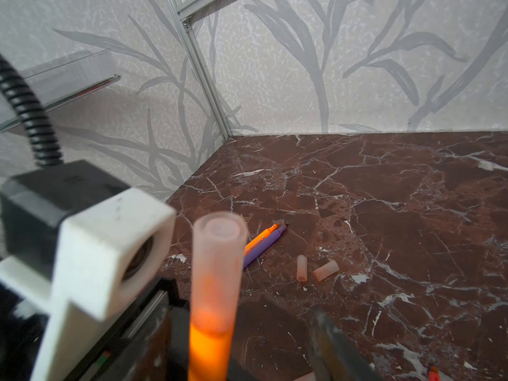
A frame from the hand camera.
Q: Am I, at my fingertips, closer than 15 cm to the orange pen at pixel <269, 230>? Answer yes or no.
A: no
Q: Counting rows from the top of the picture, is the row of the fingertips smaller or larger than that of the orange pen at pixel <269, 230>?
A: larger
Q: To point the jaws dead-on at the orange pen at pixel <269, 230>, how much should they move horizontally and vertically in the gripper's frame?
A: right: 6.6 cm / down: 16.0 cm
